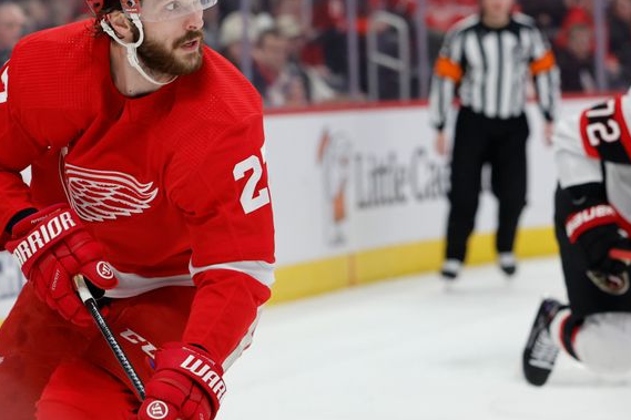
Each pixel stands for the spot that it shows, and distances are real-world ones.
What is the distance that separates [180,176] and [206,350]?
0.35m

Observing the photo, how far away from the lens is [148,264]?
5214mm

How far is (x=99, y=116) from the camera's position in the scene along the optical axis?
487 centimetres

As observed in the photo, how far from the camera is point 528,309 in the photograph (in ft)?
42.7

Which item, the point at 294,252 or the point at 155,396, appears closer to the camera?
the point at 155,396

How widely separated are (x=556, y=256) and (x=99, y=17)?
12.1 metres

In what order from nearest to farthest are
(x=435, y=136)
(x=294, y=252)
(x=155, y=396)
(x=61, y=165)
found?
(x=155, y=396), (x=61, y=165), (x=294, y=252), (x=435, y=136)

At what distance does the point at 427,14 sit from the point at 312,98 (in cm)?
214

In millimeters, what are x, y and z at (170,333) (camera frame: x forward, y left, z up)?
(5113, 262, -222)

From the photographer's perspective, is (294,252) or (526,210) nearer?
(294,252)

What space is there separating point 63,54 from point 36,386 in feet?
2.02

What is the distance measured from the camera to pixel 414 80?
16500 millimetres

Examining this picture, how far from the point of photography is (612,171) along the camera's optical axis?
7.90m

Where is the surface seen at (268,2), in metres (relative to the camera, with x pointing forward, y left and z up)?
(14.31, 0.23, 1.05)

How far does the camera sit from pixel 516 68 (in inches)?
556

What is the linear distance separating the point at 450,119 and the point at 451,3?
3.80 feet

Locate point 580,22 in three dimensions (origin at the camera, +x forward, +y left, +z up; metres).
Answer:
(18.55, -1.73, 1.22)

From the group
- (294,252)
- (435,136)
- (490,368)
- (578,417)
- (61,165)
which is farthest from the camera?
(435,136)

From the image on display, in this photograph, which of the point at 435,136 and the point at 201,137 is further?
the point at 435,136

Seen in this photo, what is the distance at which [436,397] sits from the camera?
30.3 feet

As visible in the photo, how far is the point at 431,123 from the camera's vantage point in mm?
14236

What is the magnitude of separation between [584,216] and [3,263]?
10.4 feet

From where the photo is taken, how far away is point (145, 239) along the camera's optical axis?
5.14 metres
